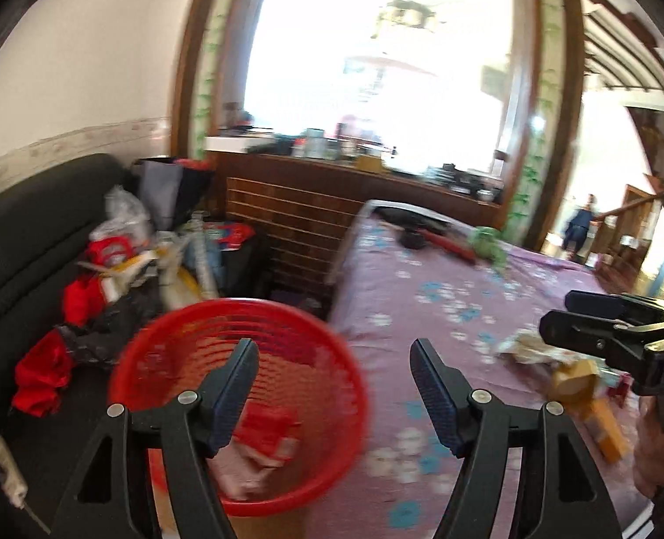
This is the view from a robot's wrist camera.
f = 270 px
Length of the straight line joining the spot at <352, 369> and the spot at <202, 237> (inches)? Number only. 33.3
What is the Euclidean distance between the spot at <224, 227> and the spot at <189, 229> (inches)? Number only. 5.4
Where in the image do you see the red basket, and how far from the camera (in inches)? <328, 404>, 8.6 in
